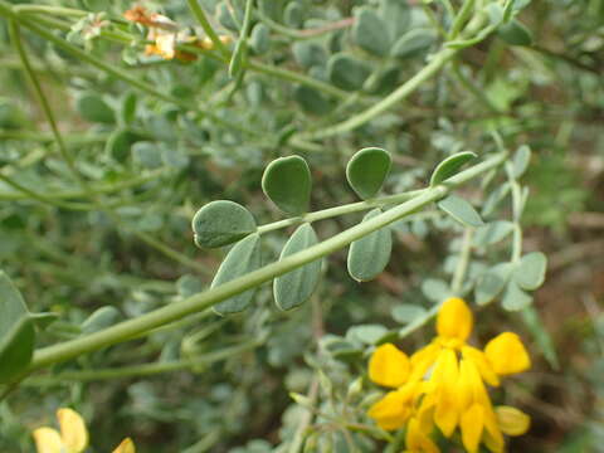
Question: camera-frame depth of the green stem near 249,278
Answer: Close to 131 mm.

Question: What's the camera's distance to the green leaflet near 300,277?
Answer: The depth is 141 mm.

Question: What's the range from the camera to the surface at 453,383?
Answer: 159 mm.

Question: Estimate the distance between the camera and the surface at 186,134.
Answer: Roughly 204 mm.

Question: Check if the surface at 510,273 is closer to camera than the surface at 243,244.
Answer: no

